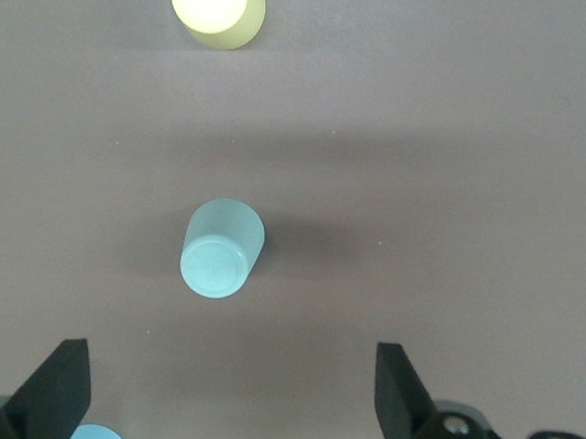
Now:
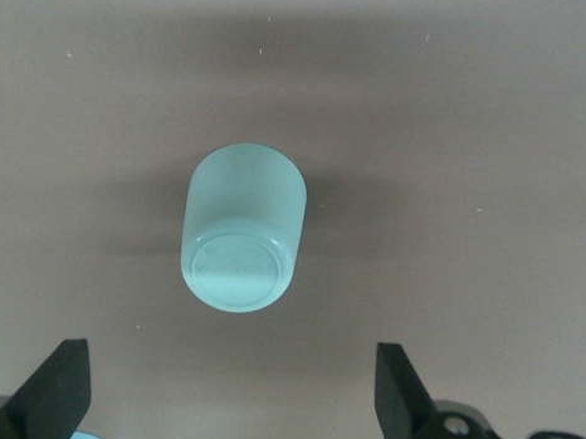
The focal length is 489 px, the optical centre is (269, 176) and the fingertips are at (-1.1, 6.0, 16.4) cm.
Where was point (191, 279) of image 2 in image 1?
[185, 274]
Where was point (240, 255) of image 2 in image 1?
[216, 258]
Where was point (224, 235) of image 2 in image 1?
[206, 245]
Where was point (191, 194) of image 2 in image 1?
[188, 227]
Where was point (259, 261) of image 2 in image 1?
[228, 262]
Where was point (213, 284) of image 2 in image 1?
[198, 277]
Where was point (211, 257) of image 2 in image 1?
[198, 258]
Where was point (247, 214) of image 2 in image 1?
[222, 233]
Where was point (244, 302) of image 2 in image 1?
[218, 289]
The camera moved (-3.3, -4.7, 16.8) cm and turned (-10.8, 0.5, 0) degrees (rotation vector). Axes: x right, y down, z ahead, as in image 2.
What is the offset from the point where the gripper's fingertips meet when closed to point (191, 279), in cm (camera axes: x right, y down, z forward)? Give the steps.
In image 1: (185, 274)
Lens distortion: small
Without the rotation = (185, 274) rotated by (10.8, -0.5, 0) degrees = (182, 181)
Shift in y = 181 − 279 = -98 px
Pixels from centre = 181 − 176 = 5 px
Depth = (focal length × move down − pixels from centre × move ahead) ÷ shift = (489 × (-4.7) − 5 × 16.8) ÷ (-98) = (-2298.3 − 84) ÷ (-98) = -2382.3 ÷ (-98) = 24.3 cm
Right of the camera = (x − centre x) × depth ÷ focal length = (191 − 269) × 24.3 ÷ 489 = -3.9 cm
Down from the camera = (y − centre y) × depth ÷ focal length = (279 − 176) × 24.3 ÷ 489 = 5.1 cm
Offset = (right, down, depth) − fingertips = (-3.9, 5.1, 24.3) − (-1.1, 6.0, 16.4) = (-2.8, -0.9, 7.9) cm
Between the fingers? no
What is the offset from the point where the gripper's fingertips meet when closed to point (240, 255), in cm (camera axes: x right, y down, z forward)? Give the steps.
In image 1: (216, 258)
Lens distortion: small
Without the rotation = (216, 258) rotated by (10.8, -0.5, 0) degrees = (212, 165)
Shift in y = 165 − 255 = -90 px
Pixels from centre = 165 − 176 = -11 px
Depth = (focal length × move down − pixels from centre × move ahead) ÷ shift = (489 × (-4.7) − (-11) × 16.8) ÷ (-90) = (-2298.3 − (-184.8)) ÷ (-90) = -2113.5 ÷ (-90) = 23.5 cm
Right of the camera = (x − centre x) × depth ÷ focal length = (240 − 269) × 23.5 ÷ 489 = -1.4 cm
Down from the camera = (y − centre y) × depth ÷ focal length = (255 − 176) × 23.5 ÷ 489 = 3.8 cm
Offset = (right, down, depth) − fingertips = (-1.4, 3.8, 23.5) − (-1.1, 6.0, 16.4) = (-0.3, -2.2, 7.1) cm
Between the fingers? no
